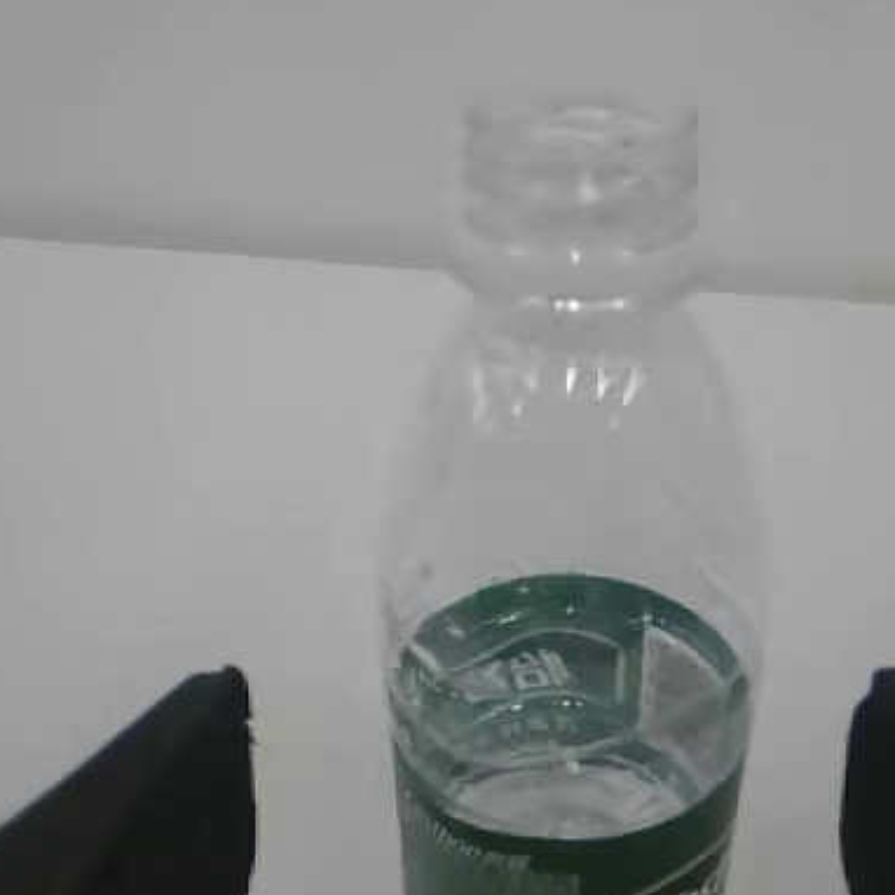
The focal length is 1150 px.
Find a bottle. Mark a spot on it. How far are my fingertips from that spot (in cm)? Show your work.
Where the fingertips would meet: pixel (542, 717), depth ~ 12.1 cm
Bottle: pixel (504, 647), depth ~ 16.3 cm
Forward = object depth - fingertip depth = 16.3 - 12.1 = 4.2 cm
Right of the fingertips ~ -0.6 cm
Down from the fingertips ~ -0.1 cm
Distance = sqrt(forward**2 + right**2 + down**2) = sqrt(4.2**2 + (-0.6)**2 + (-0.1)**2) = 4.2 cm
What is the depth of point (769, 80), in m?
0.434
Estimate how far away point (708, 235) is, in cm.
47.8
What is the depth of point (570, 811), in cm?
16.7
